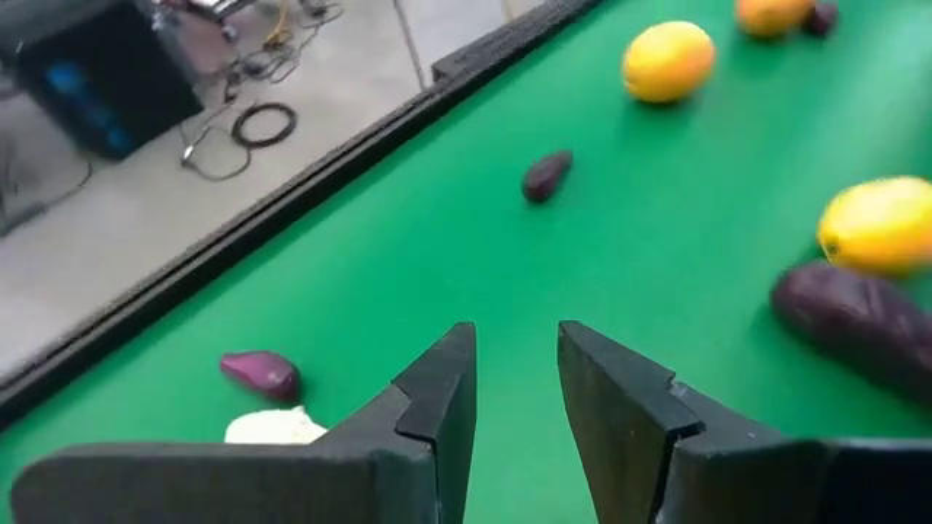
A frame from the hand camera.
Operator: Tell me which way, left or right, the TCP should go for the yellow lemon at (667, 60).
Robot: Right.
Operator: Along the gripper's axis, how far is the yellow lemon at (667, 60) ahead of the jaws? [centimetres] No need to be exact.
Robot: 31 cm.
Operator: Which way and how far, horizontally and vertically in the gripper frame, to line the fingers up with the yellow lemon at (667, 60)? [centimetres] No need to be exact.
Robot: Right: 14 cm, up: 8 cm.
